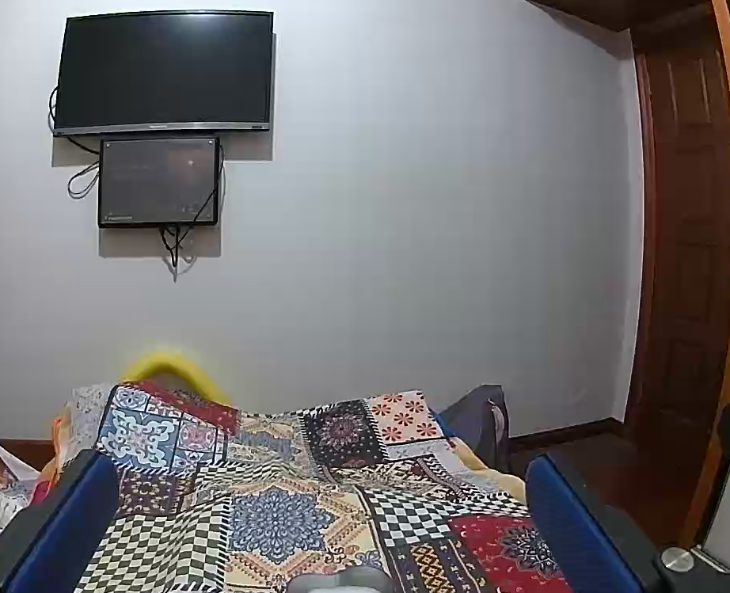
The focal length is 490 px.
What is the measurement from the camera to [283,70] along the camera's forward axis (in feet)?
5.02

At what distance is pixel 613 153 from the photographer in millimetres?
2012

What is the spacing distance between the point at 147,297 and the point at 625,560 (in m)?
1.61

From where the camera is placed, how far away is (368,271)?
1709 millimetres

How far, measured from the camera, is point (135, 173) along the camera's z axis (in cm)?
136.0

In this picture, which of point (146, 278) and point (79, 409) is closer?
point (79, 409)

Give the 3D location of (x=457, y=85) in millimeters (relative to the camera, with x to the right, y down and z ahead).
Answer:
(365, -807, 1728)

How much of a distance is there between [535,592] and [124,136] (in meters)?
1.55

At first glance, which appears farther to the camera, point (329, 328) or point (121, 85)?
point (329, 328)

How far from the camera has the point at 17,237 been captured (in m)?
1.31

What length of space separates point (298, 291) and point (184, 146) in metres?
0.61

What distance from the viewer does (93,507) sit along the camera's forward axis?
0.302ft

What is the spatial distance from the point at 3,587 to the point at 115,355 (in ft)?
5.30

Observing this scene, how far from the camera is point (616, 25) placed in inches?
74.09

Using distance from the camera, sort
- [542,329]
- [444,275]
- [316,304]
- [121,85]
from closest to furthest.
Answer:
1. [121,85]
2. [316,304]
3. [444,275]
4. [542,329]

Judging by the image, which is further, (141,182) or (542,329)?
(542,329)

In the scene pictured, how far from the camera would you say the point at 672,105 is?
69.06 inches

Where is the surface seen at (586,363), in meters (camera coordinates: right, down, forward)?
(1.041, 0.303, 2.101)

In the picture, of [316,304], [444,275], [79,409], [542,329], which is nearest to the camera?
[79,409]

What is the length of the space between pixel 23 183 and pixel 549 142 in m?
2.01

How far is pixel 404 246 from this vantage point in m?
1.74

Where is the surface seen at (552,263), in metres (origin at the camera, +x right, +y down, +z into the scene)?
(0.795, -0.144, 1.956)

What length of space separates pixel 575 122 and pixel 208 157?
1.54 m
